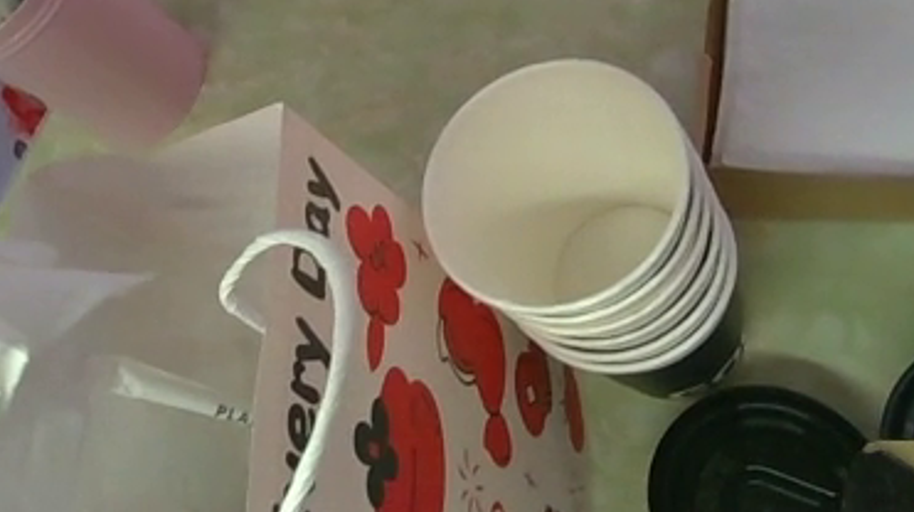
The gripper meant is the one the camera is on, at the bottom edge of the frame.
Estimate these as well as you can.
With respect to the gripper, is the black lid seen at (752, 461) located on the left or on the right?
Right, that's it.
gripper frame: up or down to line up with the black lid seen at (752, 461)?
The gripper should go down.
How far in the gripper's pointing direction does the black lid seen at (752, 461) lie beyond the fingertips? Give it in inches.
Approximately 9.0 in.
